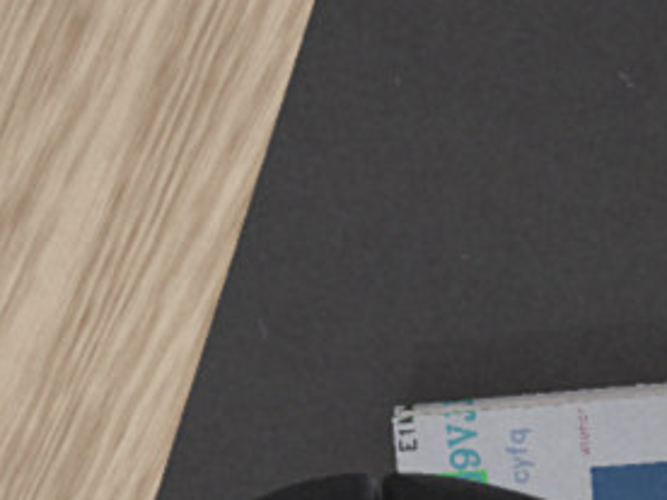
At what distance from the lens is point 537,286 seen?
28.9 centimetres

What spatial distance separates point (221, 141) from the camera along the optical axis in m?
0.30

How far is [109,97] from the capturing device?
11.82 inches

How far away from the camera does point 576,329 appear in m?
0.29

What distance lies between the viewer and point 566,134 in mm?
286

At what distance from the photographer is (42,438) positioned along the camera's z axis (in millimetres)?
307
